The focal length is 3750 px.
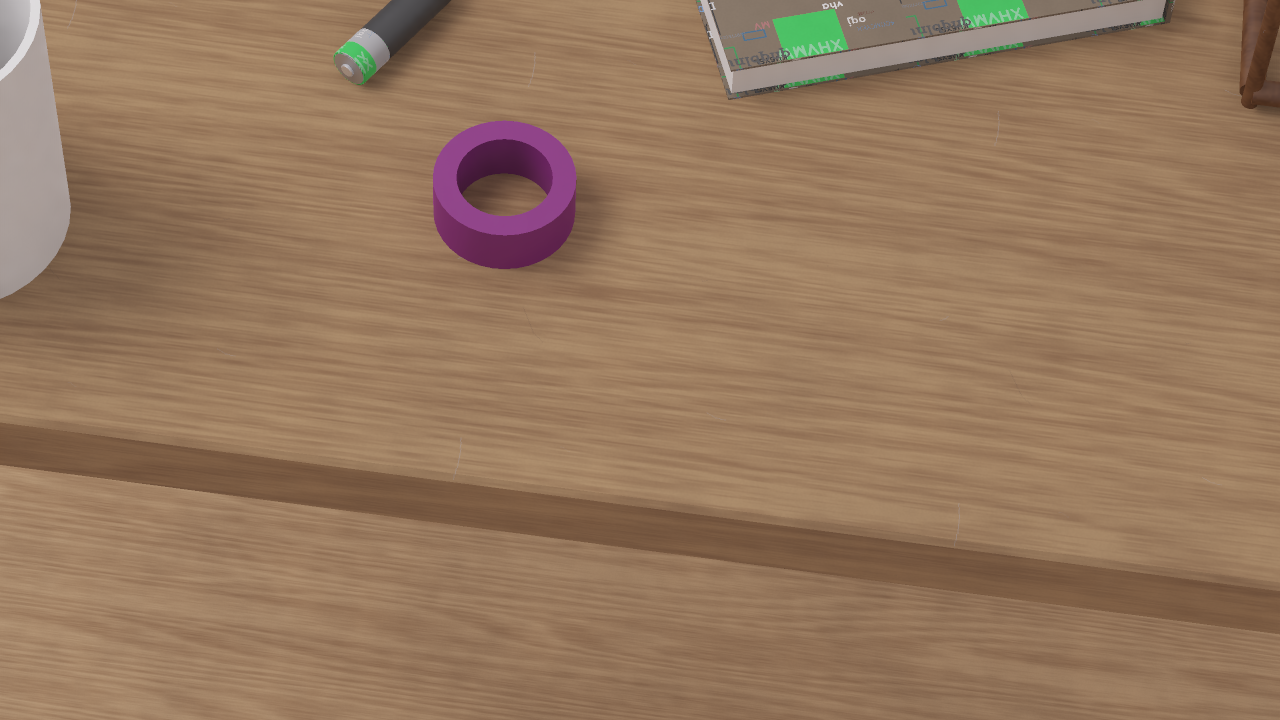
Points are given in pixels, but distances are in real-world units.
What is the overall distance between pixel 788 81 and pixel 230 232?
200mm

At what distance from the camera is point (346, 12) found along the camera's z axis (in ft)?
4.282

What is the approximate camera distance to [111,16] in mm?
1300

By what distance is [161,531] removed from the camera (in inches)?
83.00

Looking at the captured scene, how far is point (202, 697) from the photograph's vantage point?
6.723ft

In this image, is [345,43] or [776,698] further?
[776,698]

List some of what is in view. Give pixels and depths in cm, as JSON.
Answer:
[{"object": "battery", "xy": [384, 37], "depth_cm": 128.2}]

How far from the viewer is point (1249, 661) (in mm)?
2085

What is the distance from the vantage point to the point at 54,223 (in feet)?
4.040

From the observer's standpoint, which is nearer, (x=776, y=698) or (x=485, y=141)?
(x=485, y=141)

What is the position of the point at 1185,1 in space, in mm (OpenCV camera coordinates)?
(192, -126, 1321)

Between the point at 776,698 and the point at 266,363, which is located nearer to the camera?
the point at 266,363

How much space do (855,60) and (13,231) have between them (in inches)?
11.61

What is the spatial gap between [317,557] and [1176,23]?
0.899m

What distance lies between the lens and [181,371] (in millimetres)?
1218

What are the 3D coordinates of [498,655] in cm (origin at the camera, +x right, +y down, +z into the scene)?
(-7.8, 16.3, 207.1)

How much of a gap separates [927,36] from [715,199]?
95 mm

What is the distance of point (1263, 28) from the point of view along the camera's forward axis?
49.65 inches
